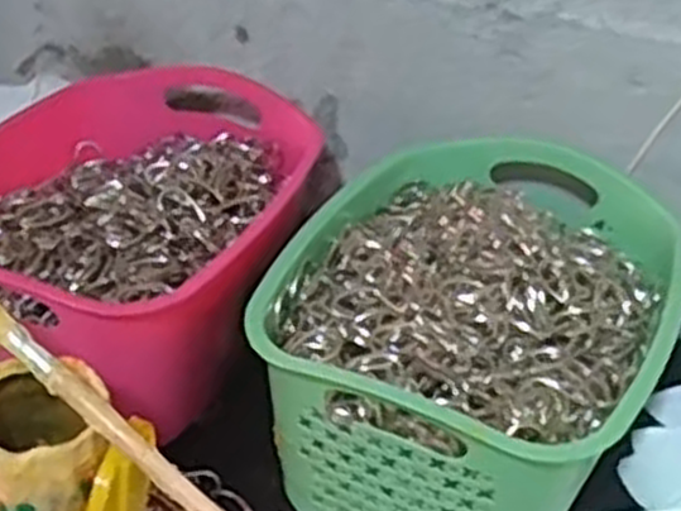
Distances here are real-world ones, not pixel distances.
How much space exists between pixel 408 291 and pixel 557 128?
192 millimetres

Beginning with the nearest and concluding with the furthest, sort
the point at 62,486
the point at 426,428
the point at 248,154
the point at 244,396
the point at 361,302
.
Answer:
the point at 62,486 < the point at 426,428 < the point at 361,302 < the point at 244,396 < the point at 248,154

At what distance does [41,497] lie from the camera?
1.378 feet

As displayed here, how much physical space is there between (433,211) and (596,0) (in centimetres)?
16.2

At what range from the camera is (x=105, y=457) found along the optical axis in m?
0.431

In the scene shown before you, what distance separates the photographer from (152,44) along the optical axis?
75.4 centimetres

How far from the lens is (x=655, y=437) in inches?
22.40

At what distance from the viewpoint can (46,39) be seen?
79.5 cm

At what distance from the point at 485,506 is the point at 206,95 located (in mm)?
400

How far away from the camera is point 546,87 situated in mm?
653

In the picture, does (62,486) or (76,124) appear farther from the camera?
(76,124)

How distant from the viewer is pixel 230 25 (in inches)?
28.47

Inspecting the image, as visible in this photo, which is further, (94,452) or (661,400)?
(661,400)

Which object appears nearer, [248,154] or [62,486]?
[62,486]

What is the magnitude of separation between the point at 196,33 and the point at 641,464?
42.3 cm

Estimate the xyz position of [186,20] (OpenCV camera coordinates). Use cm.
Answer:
(-11.2, -17.0, 73.0)

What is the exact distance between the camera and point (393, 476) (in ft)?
1.585

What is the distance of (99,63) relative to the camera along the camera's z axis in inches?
30.83

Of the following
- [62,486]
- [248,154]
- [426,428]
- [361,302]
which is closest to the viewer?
[62,486]

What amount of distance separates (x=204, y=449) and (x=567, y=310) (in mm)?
227

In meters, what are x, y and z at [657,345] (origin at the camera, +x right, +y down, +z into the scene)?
(0.158, 0.045, 0.505)

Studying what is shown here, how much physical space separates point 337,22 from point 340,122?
0.073 meters

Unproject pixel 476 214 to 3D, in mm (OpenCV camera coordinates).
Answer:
(78, -23, 581)
